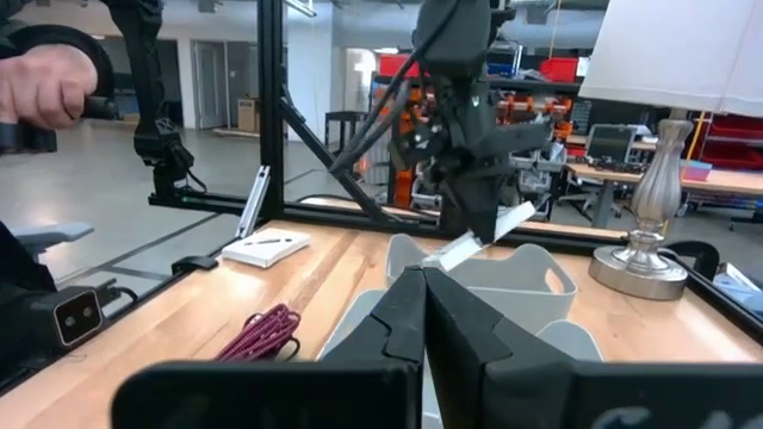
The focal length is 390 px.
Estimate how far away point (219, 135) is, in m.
4.904
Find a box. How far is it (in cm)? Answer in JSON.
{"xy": [244, 119], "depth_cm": 464.6}
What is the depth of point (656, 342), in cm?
43.7
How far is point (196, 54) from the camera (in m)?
4.424
